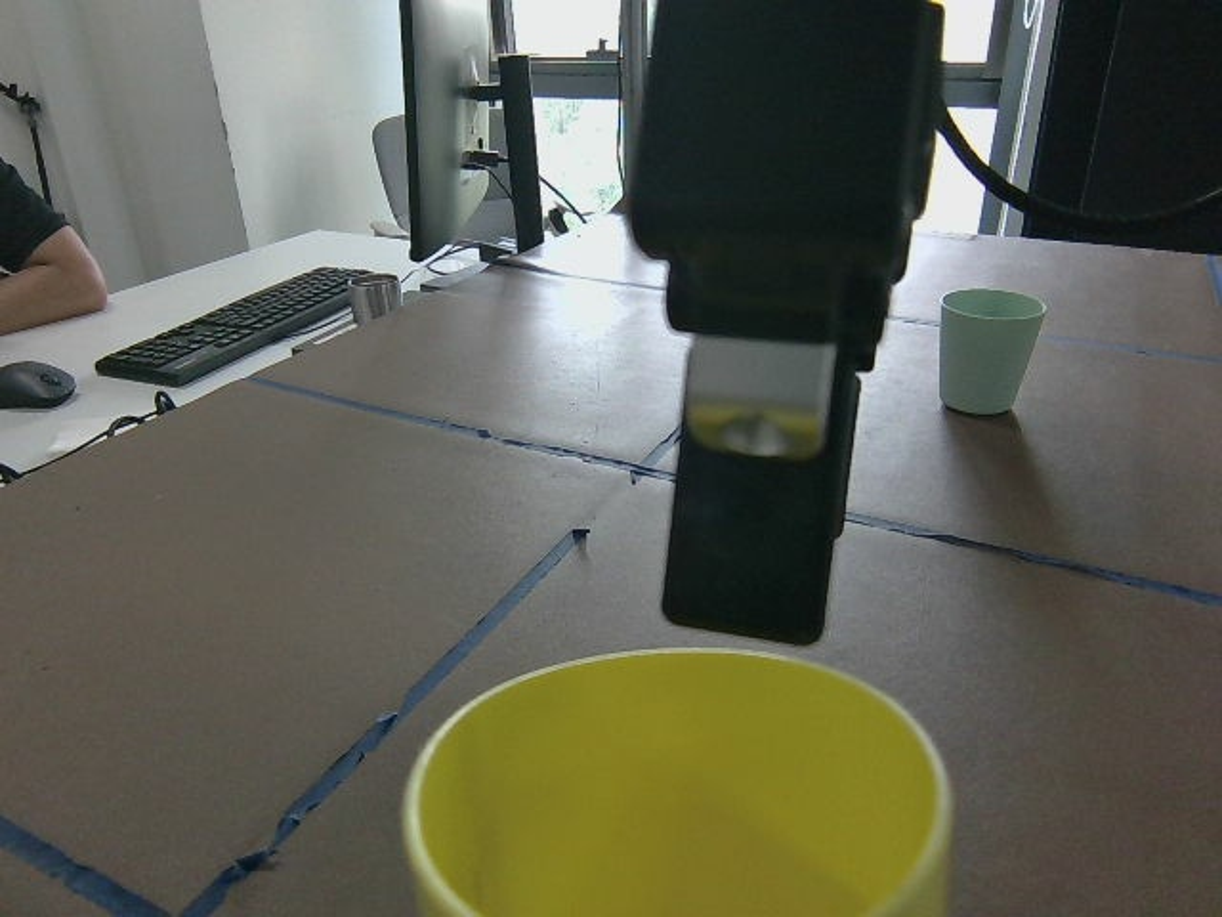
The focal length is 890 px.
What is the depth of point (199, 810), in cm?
37.3
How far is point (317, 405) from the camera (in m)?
0.745
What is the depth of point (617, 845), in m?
0.150
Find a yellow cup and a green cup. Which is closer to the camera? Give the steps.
Yellow cup: pixel (659, 782), depth ≈ 15.3 cm
Green cup: pixel (990, 325), depth ≈ 65.1 cm
Depths: 15.3 < 65.1
Closer to the camera: yellow cup
